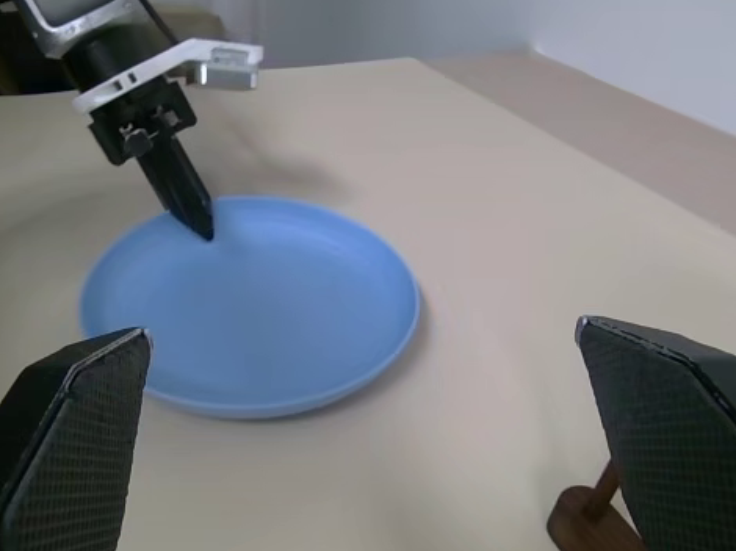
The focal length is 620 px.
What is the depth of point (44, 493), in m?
0.063
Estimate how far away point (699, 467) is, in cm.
7.1
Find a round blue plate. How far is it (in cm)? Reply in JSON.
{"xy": [265, 280], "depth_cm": 38.3}
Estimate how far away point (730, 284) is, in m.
0.413
